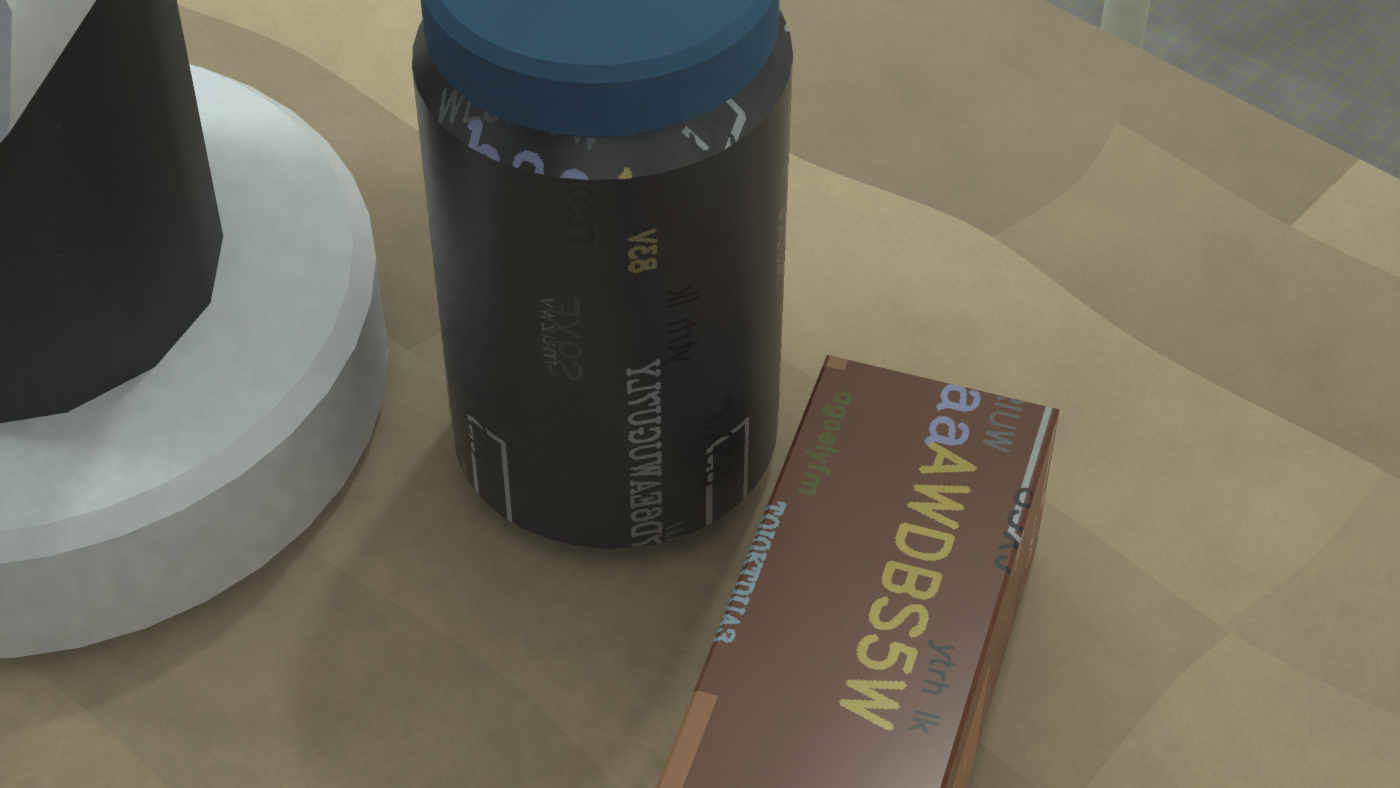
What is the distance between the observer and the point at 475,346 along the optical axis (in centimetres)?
43.3

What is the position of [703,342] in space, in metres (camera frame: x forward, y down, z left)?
(0.425, -0.009, -0.001)

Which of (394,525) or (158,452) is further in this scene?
(394,525)

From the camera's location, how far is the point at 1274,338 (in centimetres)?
50.5

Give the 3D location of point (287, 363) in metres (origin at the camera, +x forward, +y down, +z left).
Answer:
(0.452, -0.006, 0.077)

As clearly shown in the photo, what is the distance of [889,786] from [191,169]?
0.565 ft

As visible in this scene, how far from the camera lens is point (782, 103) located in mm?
405

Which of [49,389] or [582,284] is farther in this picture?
[49,389]

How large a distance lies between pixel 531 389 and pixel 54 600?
94 millimetres

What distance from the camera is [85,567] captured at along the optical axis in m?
0.431

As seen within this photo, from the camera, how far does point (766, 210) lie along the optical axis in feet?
1.367

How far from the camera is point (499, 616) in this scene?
0.456 metres

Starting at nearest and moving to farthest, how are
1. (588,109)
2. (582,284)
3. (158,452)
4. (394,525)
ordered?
1. (588,109)
2. (582,284)
3. (158,452)
4. (394,525)

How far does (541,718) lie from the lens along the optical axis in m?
0.441

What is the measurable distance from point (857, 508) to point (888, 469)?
0.035ft

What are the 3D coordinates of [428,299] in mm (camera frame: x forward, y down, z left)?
(512, -20, 57)

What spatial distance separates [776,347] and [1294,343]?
0.396ft

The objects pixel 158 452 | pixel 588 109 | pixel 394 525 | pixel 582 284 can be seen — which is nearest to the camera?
pixel 588 109

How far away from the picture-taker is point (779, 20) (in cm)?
41.4

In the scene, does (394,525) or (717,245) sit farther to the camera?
(394,525)

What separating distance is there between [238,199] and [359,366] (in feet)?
0.150

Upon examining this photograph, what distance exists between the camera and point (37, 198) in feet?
1.339

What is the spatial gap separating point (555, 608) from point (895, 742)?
0.092m
